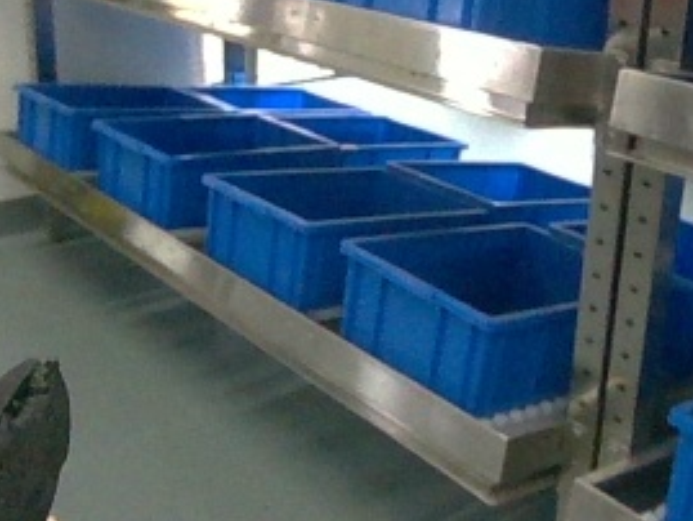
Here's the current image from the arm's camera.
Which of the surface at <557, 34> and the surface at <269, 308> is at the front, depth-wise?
surface at <557, 34>

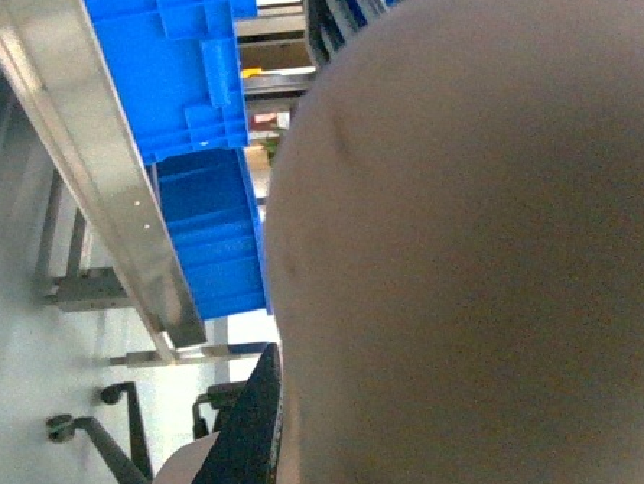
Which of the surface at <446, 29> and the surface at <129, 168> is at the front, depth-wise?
surface at <446, 29>

